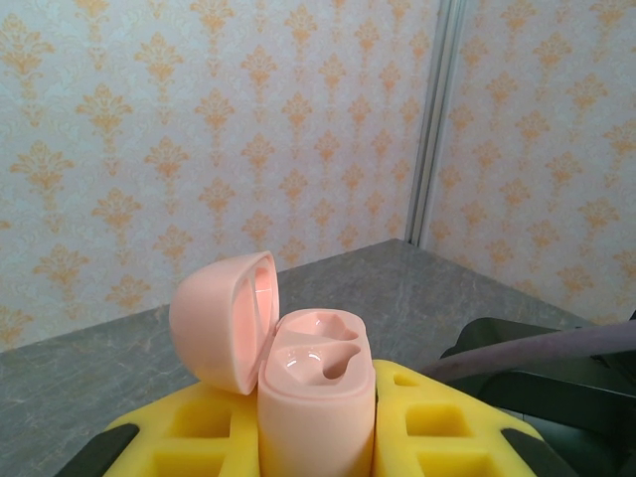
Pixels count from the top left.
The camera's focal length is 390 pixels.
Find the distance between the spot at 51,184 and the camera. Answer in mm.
about 454mm
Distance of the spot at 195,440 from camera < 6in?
yes
